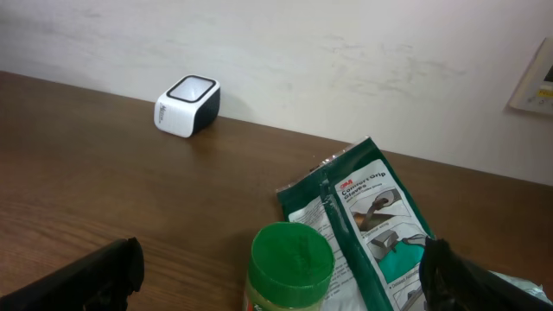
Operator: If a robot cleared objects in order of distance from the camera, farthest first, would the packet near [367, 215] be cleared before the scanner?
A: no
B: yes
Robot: A
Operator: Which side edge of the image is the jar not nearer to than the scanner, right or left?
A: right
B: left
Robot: B
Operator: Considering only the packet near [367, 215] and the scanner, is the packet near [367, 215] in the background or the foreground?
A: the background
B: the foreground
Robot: B
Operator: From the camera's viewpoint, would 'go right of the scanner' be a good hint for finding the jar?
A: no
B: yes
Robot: B
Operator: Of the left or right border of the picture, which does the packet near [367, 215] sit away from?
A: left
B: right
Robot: A
